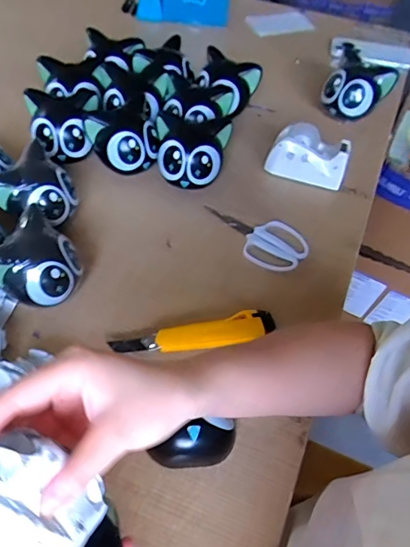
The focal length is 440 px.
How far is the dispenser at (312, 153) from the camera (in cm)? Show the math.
Edges: (273, 143), (347, 165)
True size: about 11.5 cm
Size in pixels = sqrt((347 - 273)^2 + (165 - 143)^2) = 77 px
Depth = focal length * true size / size in pixels = 440 * 11.5 / 77 = 65.7 cm
